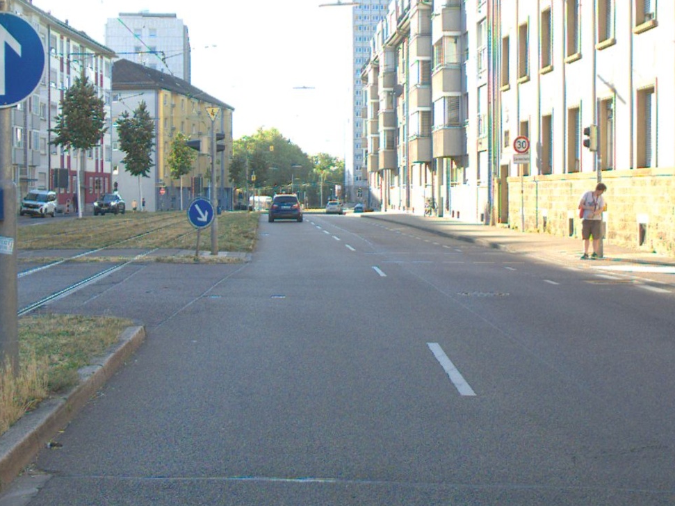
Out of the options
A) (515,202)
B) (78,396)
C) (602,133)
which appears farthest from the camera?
(515,202)

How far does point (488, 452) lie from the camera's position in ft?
22.3

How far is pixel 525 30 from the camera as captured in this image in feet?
136

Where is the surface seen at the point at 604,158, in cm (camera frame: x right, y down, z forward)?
(756, -256, 3202)

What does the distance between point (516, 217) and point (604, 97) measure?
11.2 meters

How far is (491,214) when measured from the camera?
46502mm

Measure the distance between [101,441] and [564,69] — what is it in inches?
1209

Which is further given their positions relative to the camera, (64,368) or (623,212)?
(623,212)

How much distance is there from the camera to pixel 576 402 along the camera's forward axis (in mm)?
8516

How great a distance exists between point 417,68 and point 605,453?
5749 cm

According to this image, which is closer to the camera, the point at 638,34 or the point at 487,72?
the point at 638,34

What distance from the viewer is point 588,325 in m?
13.3

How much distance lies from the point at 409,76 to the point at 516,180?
32731 millimetres

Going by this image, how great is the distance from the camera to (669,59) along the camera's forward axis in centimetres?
2628

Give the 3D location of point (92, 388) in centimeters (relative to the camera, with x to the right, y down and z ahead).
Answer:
(-175, 92, 799)

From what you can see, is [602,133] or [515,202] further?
[515,202]

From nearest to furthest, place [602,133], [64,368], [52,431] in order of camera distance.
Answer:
[52,431]
[64,368]
[602,133]

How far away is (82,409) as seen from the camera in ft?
25.1

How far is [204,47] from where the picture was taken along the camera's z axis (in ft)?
117

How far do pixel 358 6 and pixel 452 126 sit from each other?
1283 cm

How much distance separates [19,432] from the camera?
6550 millimetres

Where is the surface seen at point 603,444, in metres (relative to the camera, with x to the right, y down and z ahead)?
(1.65, 1.13, 7.07)

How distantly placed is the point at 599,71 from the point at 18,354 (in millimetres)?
25168
